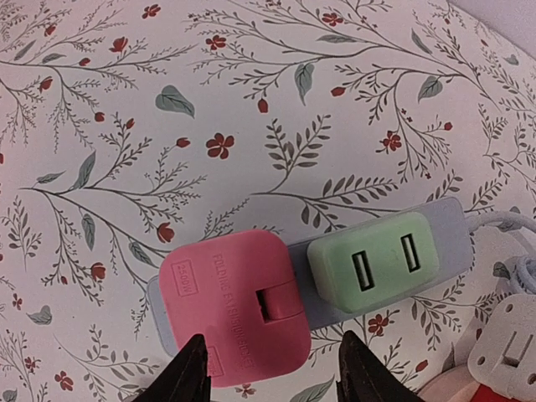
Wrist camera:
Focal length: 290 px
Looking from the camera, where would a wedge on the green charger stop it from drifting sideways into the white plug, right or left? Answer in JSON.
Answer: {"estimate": "right"}
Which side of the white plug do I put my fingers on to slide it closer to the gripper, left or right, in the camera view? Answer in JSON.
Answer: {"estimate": "right"}
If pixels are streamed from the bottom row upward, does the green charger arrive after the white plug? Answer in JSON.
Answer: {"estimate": "yes"}
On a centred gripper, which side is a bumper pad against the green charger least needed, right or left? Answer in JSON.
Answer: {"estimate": "left"}
